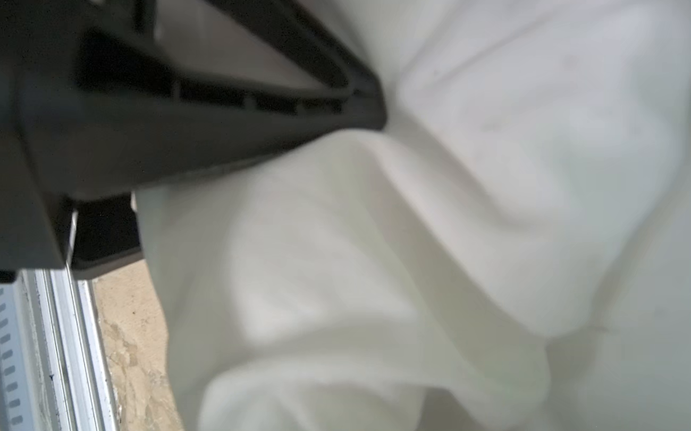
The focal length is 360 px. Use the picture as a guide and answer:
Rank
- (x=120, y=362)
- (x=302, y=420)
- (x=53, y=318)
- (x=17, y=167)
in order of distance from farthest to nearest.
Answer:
(x=53, y=318) → (x=120, y=362) → (x=302, y=420) → (x=17, y=167)

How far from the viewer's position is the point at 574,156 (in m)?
0.070

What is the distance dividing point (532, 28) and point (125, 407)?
0.783ft

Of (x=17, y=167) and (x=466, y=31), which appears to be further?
(x=466, y=31)

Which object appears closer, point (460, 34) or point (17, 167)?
point (17, 167)

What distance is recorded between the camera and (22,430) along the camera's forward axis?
0.737 feet

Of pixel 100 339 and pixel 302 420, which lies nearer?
pixel 302 420

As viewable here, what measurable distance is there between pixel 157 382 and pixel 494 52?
0.654 feet

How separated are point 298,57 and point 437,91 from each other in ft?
0.106

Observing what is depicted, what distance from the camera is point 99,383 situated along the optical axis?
19.6cm

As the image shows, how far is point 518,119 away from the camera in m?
0.072

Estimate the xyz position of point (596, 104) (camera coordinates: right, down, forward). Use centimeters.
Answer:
(4.2, -1.8, 6.9)

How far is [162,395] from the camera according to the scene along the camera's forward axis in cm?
17.5

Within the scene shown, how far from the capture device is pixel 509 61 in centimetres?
7.3

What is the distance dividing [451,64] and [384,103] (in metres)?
0.015

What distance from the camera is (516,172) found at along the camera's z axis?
0.072m

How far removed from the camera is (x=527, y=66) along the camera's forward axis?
0.236 feet

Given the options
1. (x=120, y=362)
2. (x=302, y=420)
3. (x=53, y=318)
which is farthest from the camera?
(x=53, y=318)

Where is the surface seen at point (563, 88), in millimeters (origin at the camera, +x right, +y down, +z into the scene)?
(37, -21, 70)

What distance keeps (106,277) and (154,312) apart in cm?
4.6

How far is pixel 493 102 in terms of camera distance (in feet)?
0.244

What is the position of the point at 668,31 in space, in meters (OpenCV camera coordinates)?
(0.052, -0.028, 0.068)
